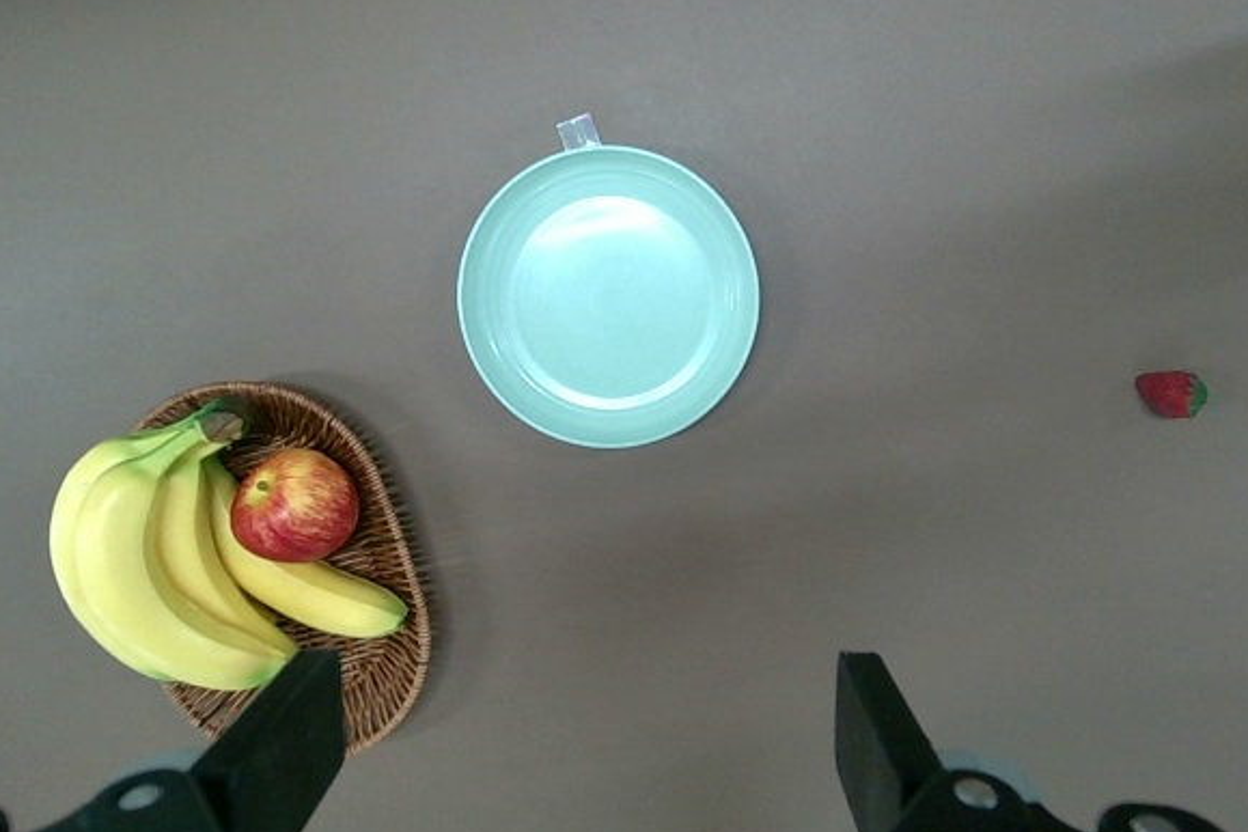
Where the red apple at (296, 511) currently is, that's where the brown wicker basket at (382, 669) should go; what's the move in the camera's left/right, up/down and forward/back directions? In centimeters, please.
Left 3.1 cm, up 12.7 cm, back 7.3 cm.
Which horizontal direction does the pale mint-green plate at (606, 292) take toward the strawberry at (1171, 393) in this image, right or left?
Right.
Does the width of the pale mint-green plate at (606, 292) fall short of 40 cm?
Yes.
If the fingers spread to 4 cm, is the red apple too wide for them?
Yes.
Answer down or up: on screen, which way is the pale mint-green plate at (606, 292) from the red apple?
Up.
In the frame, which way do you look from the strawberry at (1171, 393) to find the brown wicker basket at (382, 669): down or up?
Down.
